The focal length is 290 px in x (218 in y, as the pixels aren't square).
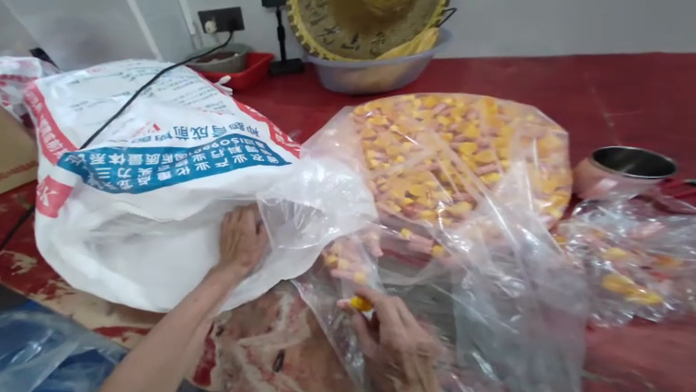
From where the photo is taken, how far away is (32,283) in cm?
33.8

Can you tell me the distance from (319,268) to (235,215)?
166mm

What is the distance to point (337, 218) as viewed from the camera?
42.1cm

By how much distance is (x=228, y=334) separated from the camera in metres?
0.344

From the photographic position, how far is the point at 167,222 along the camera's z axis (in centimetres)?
42.9

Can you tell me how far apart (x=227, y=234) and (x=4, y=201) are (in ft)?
2.047

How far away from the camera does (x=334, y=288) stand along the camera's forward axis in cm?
41.3

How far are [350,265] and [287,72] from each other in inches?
38.20

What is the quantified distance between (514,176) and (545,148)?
0.338 ft

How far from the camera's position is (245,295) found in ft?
1.219

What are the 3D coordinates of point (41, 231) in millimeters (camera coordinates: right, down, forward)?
(-420, 69, 285)

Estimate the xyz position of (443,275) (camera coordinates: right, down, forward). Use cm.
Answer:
(11.5, 13.9, 44.5)

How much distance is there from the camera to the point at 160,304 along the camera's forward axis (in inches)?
12.72

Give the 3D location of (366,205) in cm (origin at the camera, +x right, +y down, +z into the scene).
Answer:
(2.1, 1.8, 44.5)

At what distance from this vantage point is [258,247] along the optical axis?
16.40 inches

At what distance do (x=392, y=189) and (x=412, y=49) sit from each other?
58.7 cm

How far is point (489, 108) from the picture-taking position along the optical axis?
58.9 centimetres

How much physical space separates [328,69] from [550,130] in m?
0.514
